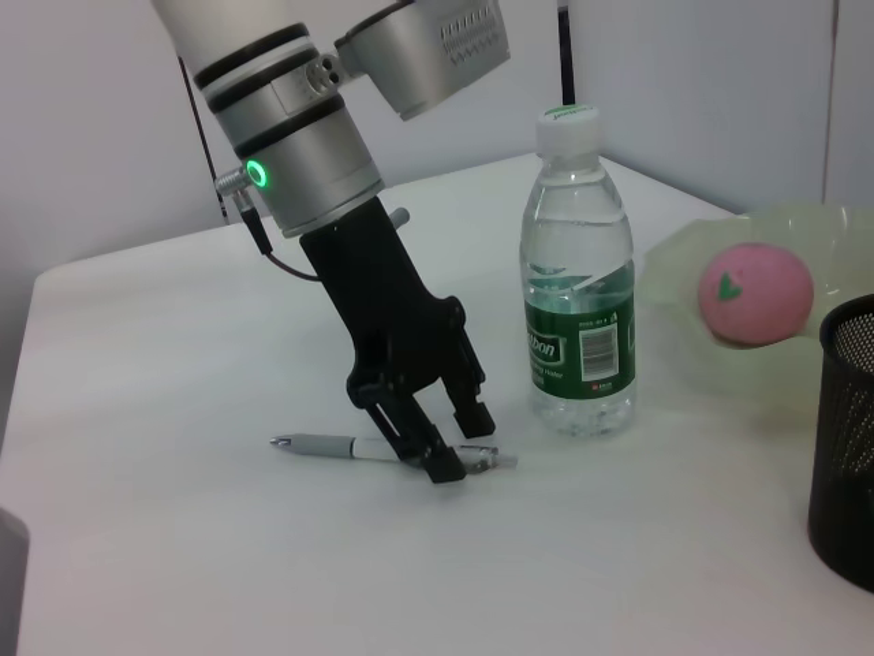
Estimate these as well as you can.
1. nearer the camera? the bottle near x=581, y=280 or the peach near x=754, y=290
The bottle, I think.
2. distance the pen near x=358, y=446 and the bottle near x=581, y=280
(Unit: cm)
Somewhere around 16.6 cm.
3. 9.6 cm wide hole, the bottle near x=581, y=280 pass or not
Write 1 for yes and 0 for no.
1
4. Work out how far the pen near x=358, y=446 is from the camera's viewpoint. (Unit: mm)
About 487 mm.
